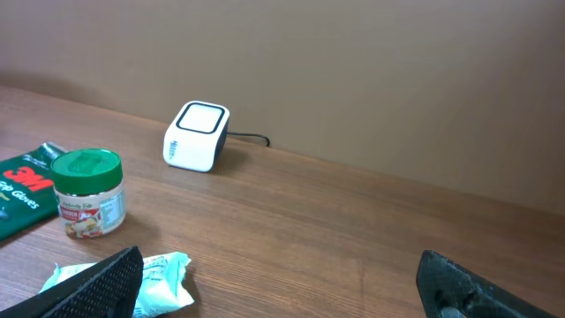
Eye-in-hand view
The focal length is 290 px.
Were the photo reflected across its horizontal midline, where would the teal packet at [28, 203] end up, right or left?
Left.
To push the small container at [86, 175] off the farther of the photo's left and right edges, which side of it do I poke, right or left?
Left.
